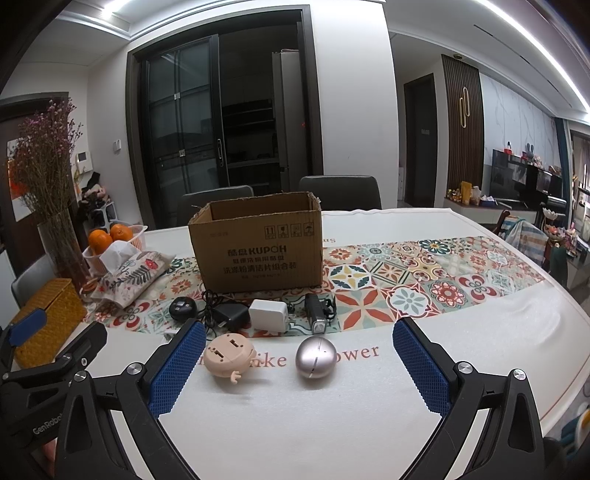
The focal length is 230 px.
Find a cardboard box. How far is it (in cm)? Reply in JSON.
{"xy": [253, 244], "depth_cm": 37.7}
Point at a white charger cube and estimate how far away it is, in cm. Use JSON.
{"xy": [269, 315], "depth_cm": 31.9}
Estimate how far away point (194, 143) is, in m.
1.502
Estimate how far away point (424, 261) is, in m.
0.482
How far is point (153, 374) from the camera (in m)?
0.061
